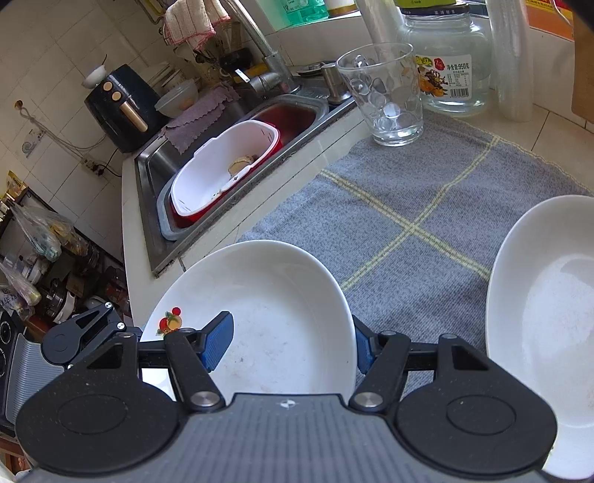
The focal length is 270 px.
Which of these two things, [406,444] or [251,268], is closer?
[406,444]

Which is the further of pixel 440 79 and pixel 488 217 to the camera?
pixel 440 79

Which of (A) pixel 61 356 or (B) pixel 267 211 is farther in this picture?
(B) pixel 267 211

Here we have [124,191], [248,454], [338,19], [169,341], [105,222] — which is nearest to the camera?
[248,454]

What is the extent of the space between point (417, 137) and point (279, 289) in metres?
0.22

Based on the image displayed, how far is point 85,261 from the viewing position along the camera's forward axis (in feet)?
4.56

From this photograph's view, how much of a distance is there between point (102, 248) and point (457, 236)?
204.0 cm

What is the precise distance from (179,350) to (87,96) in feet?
3.49

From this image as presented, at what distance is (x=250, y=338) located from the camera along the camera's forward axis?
0.546 feet

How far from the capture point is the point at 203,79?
885 mm

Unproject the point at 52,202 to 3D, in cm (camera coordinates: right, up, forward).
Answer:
(-151.0, 33.4, 127.4)

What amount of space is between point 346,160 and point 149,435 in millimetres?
292

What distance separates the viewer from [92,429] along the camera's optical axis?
38 millimetres

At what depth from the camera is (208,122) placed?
31.59 inches

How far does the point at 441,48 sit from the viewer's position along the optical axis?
18.9cm

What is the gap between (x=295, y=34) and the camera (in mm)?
488

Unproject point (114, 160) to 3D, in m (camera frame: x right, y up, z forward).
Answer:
(-1.034, 0.563, 1.350)

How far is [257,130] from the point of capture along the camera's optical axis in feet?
1.53

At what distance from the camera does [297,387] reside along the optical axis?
5.26 inches

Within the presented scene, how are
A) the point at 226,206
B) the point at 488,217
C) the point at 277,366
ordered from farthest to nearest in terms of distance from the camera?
the point at 226,206 > the point at 488,217 > the point at 277,366

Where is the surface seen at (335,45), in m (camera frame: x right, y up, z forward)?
(0.098, 0.423, 0.436)

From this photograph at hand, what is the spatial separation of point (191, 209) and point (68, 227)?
4.029 ft

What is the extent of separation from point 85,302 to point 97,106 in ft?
4.38
